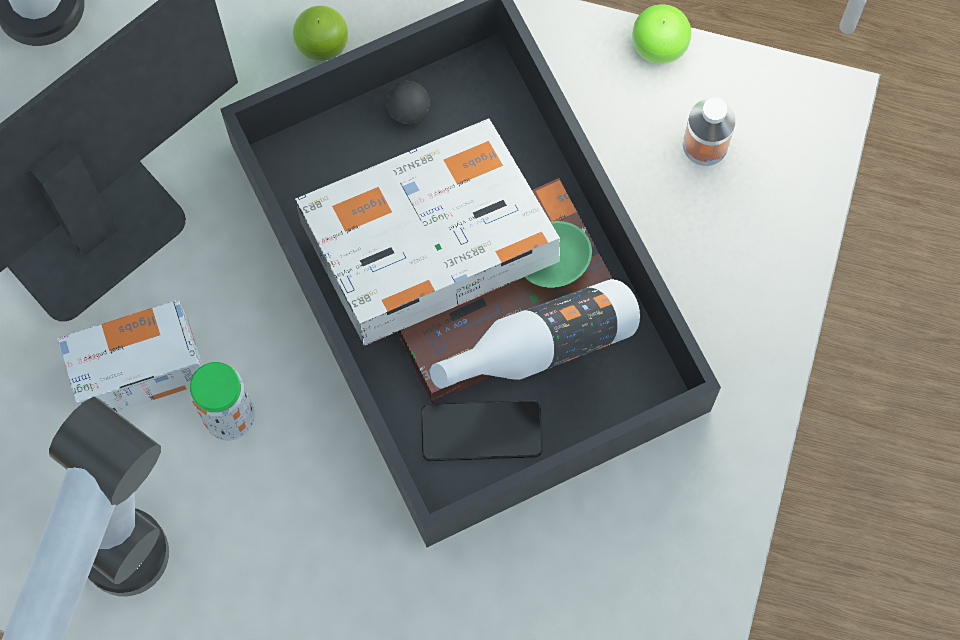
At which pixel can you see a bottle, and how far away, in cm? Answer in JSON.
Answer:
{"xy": [547, 335], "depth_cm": 250.3}

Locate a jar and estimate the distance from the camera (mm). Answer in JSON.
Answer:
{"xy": [221, 401], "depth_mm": 2528}

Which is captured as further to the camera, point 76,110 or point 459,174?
point 459,174

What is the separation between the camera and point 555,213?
270.1 cm

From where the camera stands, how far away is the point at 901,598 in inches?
133.39

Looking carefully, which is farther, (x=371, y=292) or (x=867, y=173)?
(x=867, y=173)

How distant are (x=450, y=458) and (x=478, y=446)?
0.038m

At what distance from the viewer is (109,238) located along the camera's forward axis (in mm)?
2737

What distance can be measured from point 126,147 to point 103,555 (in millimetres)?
518

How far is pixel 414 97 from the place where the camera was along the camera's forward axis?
274.2 centimetres

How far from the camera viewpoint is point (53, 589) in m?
2.242

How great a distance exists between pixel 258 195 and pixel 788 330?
2.306 ft

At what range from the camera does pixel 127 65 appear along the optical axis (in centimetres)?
245.4

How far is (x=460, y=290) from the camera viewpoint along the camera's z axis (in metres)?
2.603

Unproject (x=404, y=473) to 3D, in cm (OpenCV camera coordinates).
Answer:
(-9.1, 18.4, 253.5)

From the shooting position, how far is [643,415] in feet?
8.383

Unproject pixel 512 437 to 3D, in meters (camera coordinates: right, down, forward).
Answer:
(0.041, 0.148, 2.659)

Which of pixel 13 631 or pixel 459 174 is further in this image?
pixel 459 174

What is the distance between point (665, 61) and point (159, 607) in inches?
37.84
